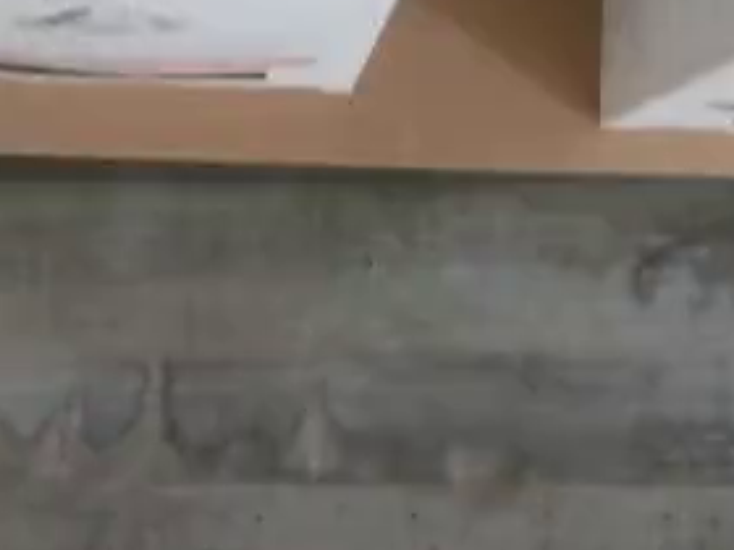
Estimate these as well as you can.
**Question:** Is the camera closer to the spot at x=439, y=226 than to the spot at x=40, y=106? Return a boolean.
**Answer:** false

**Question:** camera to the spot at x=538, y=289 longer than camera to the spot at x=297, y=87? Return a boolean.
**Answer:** true

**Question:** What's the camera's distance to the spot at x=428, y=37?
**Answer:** 435 millimeters, roughly.

